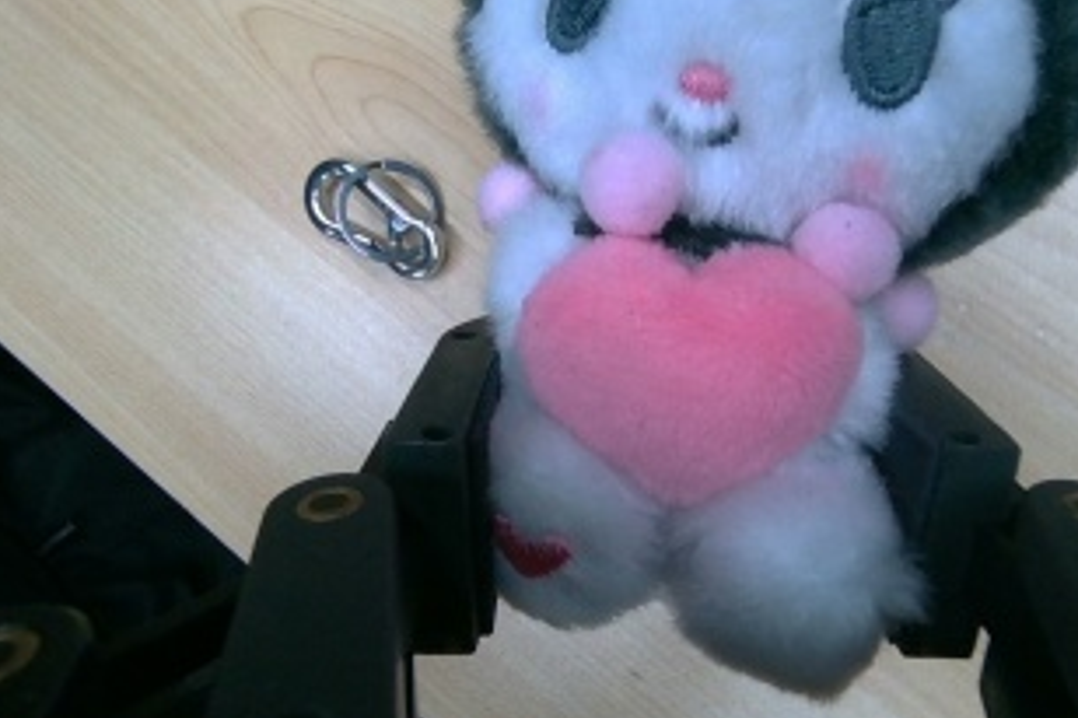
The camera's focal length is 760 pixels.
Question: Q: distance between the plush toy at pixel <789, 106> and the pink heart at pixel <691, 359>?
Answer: 2.1 cm

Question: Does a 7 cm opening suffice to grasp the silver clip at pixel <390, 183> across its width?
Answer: Yes

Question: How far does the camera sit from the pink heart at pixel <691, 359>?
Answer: 5.7 cm

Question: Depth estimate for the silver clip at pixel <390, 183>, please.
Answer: 22.6 cm

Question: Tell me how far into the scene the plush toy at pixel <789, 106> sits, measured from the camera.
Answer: 5.9 cm

